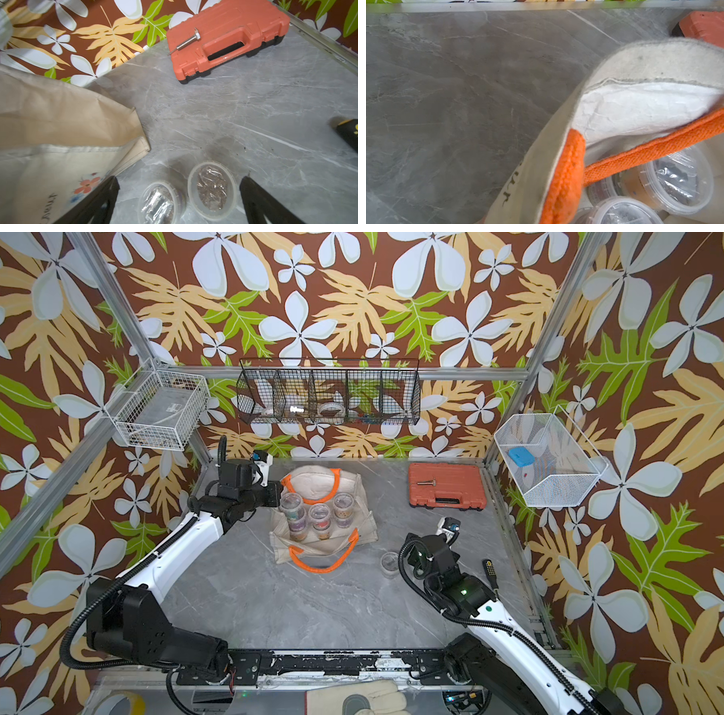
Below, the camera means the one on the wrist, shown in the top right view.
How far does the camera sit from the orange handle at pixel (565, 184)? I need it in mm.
The depth is 86 mm.
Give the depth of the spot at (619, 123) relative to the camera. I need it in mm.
Roughly 175 mm from the viewpoint.
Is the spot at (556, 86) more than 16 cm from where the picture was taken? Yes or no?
yes
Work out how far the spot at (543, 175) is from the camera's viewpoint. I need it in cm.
That's 8.7 cm.
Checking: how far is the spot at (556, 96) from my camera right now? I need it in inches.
The depth is 15.3 in.
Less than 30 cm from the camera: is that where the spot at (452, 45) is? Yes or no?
no
